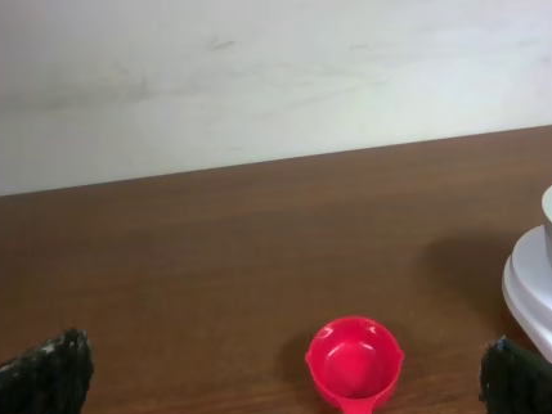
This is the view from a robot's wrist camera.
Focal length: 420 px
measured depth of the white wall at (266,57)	560 millimetres
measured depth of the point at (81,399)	95 millimetres
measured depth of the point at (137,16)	532 millimetres
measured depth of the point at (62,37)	543 millimetres
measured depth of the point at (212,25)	540 millimetres
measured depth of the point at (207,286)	389 millimetres
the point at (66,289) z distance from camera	412 millimetres
